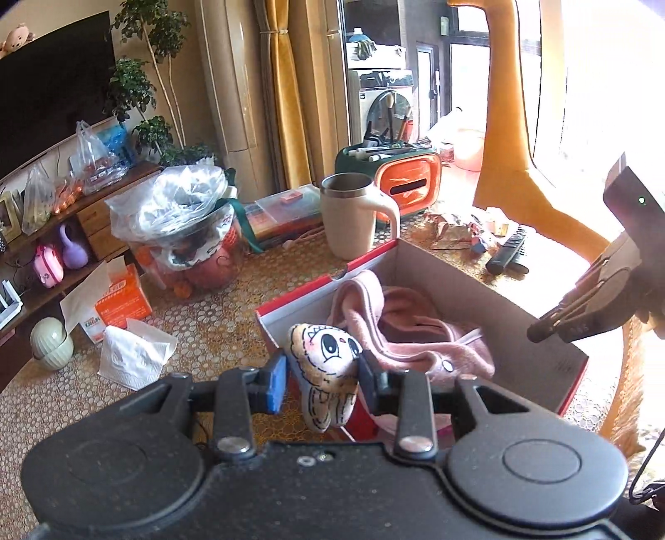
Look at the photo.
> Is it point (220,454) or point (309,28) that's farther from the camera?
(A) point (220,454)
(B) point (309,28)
B
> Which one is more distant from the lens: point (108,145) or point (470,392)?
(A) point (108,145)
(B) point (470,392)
A
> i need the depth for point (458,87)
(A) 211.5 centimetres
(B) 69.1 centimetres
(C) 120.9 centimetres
A
